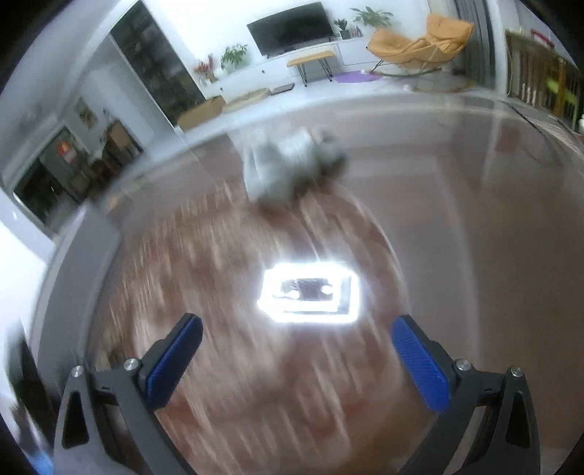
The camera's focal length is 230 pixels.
Input: Has the surface at <326, 94> got more than 700 millimeters of space between it and the camera? Answer yes or no.
Output: Yes
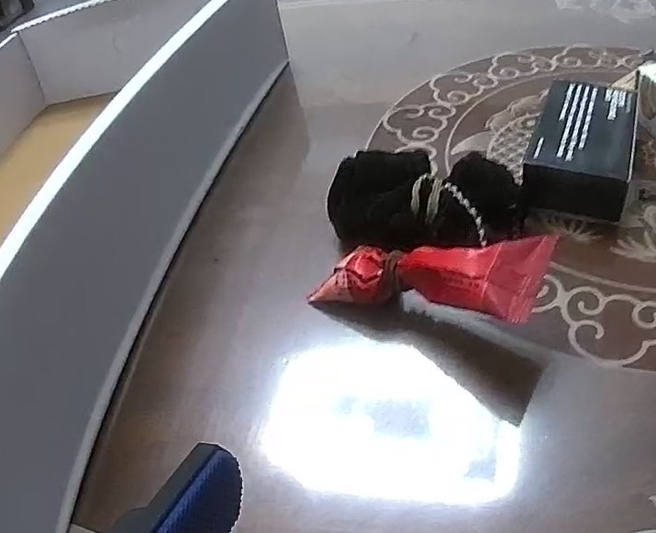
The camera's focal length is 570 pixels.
Input: Has the surface at <391, 363> got more than 400 millimeters of space between it and the camera? Answer yes or no.
Output: No
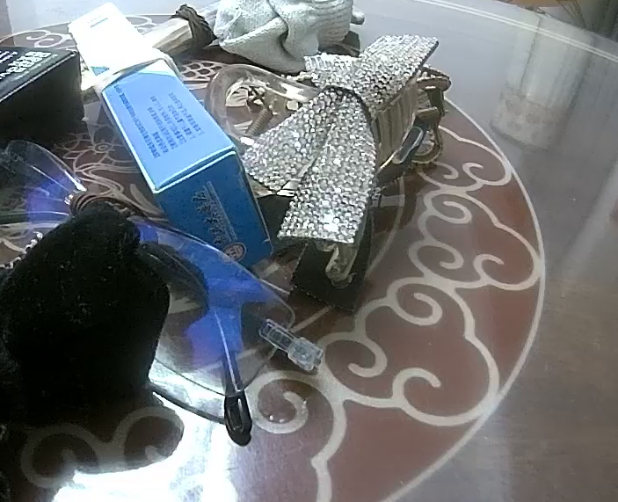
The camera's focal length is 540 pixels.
Input: Has the surface at <245, 3> got more than 480 millimeters of space between it and the camera? Answer yes or no.
Output: No
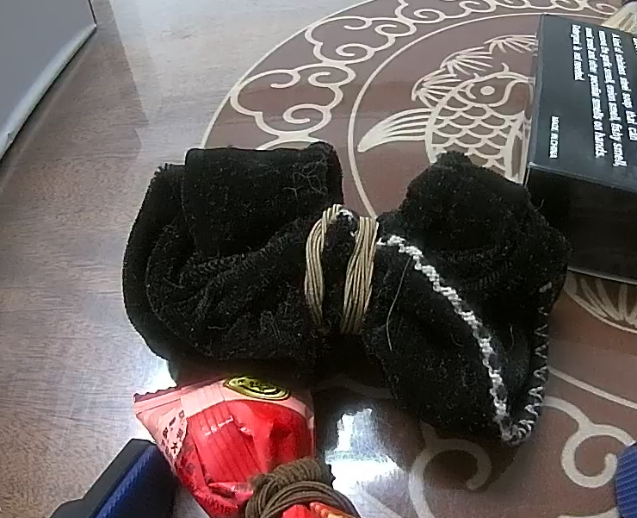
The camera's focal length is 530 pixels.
Input: Has the surface at <439, 297> got more than 41 millimeters of space between it and the camera? Answer yes or no.
Output: Yes
